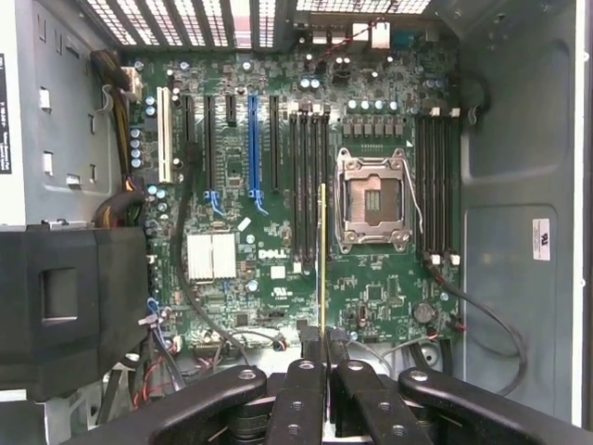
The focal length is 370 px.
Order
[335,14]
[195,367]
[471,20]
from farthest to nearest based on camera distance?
1. [195,367]
2. [335,14]
3. [471,20]

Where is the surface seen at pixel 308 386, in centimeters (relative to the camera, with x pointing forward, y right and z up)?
(9.6, 0.3, -4.2)

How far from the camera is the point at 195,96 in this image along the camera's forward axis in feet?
1.129

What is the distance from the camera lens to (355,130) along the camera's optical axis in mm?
354

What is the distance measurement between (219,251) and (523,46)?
0.997 ft

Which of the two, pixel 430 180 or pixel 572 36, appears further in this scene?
pixel 430 180

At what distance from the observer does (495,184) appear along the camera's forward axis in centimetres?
31.8

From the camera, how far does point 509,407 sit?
86 mm

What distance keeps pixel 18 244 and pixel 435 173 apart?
0.342 metres

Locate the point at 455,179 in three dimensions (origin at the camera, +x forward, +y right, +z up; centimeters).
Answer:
(36.8, 16.2, 4.8)

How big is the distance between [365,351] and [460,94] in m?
0.278

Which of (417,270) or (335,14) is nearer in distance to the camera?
(335,14)

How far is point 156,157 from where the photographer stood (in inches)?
13.50

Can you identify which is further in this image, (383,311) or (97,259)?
(383,311)

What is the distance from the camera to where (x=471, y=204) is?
355 millimetres

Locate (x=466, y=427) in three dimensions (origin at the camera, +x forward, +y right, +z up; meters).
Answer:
(0.089, 0.042, -0.049)

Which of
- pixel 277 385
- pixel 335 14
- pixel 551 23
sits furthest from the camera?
pixel 335 14

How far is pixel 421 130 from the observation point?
36.2cm

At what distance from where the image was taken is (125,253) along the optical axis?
0.275 m

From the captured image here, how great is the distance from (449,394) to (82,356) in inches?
8.67

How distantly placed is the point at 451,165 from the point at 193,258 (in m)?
0.271

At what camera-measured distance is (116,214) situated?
0.278m
